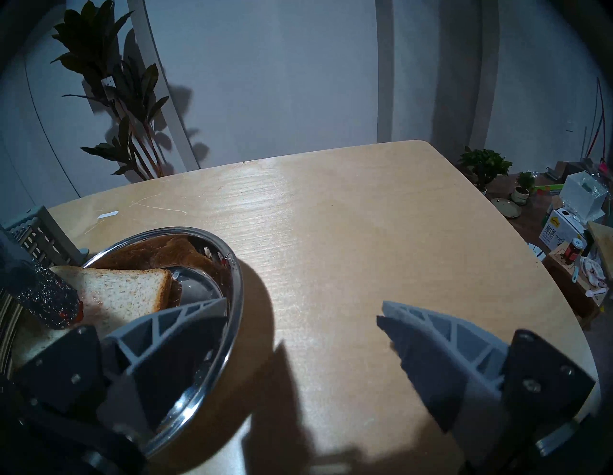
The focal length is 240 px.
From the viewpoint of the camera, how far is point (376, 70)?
1185 mm

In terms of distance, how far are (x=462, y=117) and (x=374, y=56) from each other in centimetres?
85.7

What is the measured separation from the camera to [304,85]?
124.5 cm

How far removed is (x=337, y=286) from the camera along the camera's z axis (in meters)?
0.184

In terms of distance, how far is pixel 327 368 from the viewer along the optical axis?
140 millimetres

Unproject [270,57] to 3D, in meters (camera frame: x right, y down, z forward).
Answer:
(-0.199, -1.088, 1.277)

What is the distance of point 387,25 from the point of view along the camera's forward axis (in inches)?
45.56

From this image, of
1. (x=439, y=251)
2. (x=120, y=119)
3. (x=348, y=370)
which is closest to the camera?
(x=348, y=370)

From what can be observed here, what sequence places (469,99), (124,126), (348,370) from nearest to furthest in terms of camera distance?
1. (348,370)
2. (124,126)
3. (469,99)

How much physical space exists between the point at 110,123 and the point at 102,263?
1.713 m

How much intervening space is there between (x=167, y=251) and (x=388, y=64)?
1.689m

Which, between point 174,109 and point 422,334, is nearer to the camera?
point 422,334

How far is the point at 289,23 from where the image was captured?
1032 millimetres

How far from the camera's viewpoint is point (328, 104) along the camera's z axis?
1.315 m

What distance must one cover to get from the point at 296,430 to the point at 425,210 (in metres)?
0.222

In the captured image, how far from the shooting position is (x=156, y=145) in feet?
4.641

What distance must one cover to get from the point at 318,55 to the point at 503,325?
144.7 centimetres

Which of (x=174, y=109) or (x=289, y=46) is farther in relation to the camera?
(x=174, y=109)

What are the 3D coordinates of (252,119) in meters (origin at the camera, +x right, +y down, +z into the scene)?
(-0.343, -0.806, 1.530)

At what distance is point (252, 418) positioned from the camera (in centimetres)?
12.3

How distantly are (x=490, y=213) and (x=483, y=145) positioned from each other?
5.774 ft

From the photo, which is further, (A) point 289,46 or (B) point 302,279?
(A) point 289,46

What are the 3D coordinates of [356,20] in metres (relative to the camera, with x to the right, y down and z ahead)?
(0.276, -1.124, 1.017)
